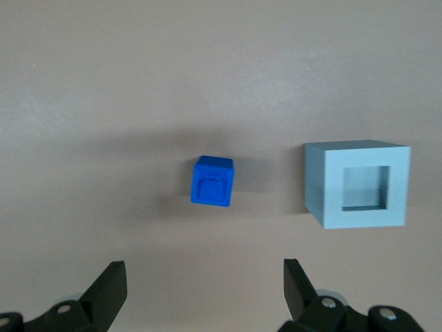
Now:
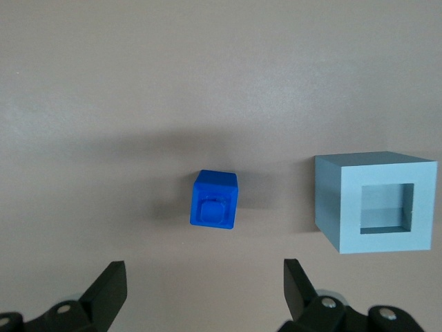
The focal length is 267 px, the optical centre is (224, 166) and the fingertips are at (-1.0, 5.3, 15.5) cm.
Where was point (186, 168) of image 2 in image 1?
[187, 154]
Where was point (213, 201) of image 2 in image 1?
[211, 180]
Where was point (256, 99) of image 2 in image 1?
[251, 91]
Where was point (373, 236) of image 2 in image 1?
[354, 214]
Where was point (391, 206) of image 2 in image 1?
[370, 187]
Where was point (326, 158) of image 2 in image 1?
[314, 145]
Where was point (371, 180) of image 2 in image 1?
[352, 163]
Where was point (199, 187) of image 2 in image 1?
[199, 168]
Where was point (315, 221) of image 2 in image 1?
[305, 203]
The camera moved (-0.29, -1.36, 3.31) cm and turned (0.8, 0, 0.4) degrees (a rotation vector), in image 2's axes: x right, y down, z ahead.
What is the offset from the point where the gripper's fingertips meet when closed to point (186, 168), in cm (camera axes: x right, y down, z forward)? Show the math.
Same point in image 1: (187, 154)
Lens distortion: small
With the camera's turn undone = (187, 154) rotated by (-0.8, 0, -0.4) degrees = (187, 158)
Shift in y = 158 - 168 = -10 px
Pixels from centre = 158 - 166 = -8 px
Depth = (focal length × move down - pixels from centre × move ahead) / shift = (267 × (-1.36) - (-8) × 3.31) / (-10) = (-363.12 - (-26.48)) / (-10) = -336.64 / (-10) = 33.7 cm
Right of the camera = (x - centre x) × depth / focal length = (186 - 224) × 33.7 / 267 = -4.8 cm
Down from the camera = (y - centre y) × depth / focal length = (168 - 166) × 33.7 / 267 = 0.3 cm
Offset = (right, down, depth) - fingertips = (-4.8, 0.3, 33.7) - (-1.0, 5.3, 15.5) = (-3.8, -5.0, 18.2) cm
If I closed now, would that point be between the fingertips? no
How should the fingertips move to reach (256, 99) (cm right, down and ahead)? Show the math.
Same point in image 1: (251, 91)
Lens distortion: small
With the camera's turn undone = (251, 91) rotated by (-0.8, 0, -0.4) degrees = (250, 95)
Shift in x = 250 - 256 = -6 px, too small to triangulate
Depth ≈ 31.8 cm
Right of the camera = (x - centre x) × depth / focal length = (256 - 224) × 31.8 / 267 = 3.8 cm
Down from the camera = (y - centre y) × depth / focal length = (99 - 166) × 31.8 / 267 = -8.0 cm
Offset = (right, down, depth) - fingertips = (3.8, -8.0, 31.8) - (-1.0, 5.3, 15.5) = (4.8, -13.3, 16.3) cm
If I closed now, would that point be between the fingertips? no
